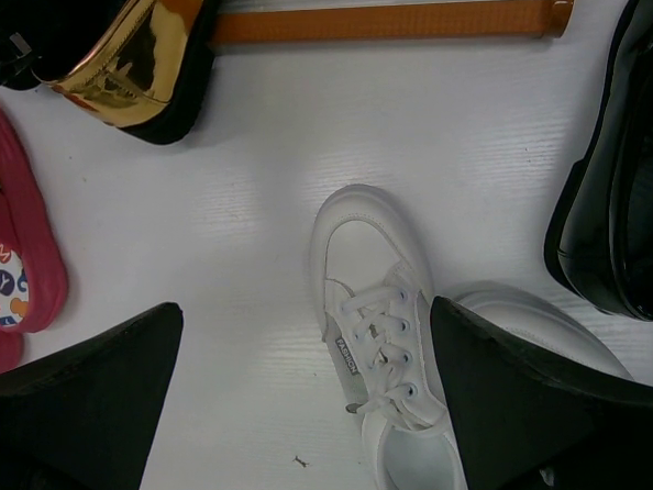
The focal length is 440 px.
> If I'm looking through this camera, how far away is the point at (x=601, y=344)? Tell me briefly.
28.2cm.
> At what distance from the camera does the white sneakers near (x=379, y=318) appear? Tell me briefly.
27.3cm from the camera.
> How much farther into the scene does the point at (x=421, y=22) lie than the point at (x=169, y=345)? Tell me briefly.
by 15.5cm
